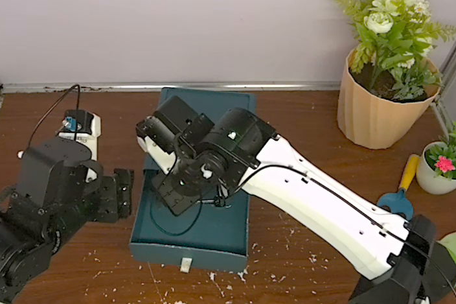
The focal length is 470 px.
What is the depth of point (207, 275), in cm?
91.3
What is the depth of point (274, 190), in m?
0.523
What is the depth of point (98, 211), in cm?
61.0
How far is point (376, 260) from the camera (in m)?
0.486
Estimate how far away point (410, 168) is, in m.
1.044
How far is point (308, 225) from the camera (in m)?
0.530
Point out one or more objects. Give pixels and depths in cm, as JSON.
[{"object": "beige ribbed flower pot", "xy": [368, 120], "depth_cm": 102.0}, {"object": "green plant white flowers", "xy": [396, 30], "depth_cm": 91.4}, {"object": "small white pot pink flowers", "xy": [441, 170], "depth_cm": 93.2}]
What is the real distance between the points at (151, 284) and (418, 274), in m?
0.546
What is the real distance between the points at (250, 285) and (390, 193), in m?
0.380
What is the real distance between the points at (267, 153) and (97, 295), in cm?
53.0
